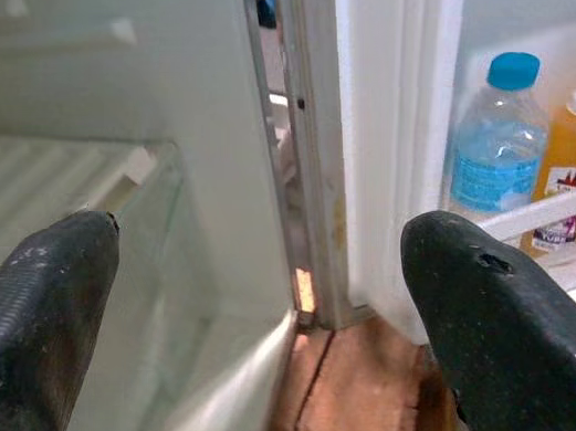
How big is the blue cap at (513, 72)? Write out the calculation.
Physical size ~ 2.5 cm
Endpoints: (513, 52), (513, 90)
Size in pixels = 90 - 52 = 38 px
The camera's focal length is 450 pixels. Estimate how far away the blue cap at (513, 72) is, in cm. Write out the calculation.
Distance from the camera = focal length * physical size / size in pixels = 450 * 2.5 / 38 = 29.6 cm
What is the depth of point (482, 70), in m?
0.332
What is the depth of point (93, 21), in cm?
31.6
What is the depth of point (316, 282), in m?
0.455
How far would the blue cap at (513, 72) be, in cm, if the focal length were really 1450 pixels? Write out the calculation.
Distance from the camera = focal length * physical size / size in pixels = 1450 * 2.5 / 38 = 95.4 cm
